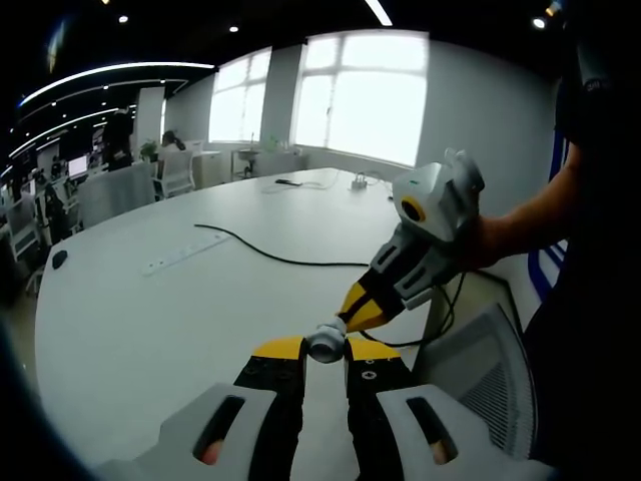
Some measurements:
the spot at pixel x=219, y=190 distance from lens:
1052 millimeters
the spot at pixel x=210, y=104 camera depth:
3705 millimeters
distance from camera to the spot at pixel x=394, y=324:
385 millimeters
